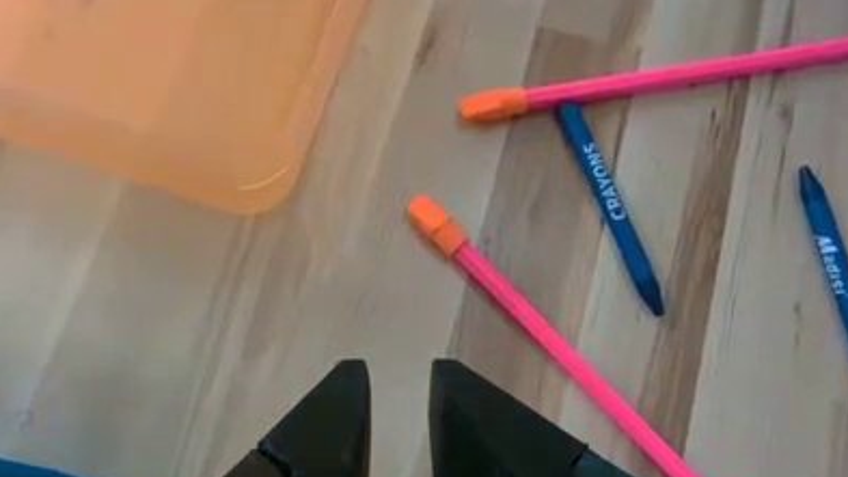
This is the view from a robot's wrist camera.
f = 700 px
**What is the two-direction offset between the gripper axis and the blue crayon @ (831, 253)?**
right 16.6 cm, down 2.4 cm

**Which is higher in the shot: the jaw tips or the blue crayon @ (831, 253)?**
the blue crayon @ (831, 253)

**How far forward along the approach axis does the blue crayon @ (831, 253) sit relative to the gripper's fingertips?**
approximately 14.3 cm

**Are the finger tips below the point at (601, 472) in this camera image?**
no

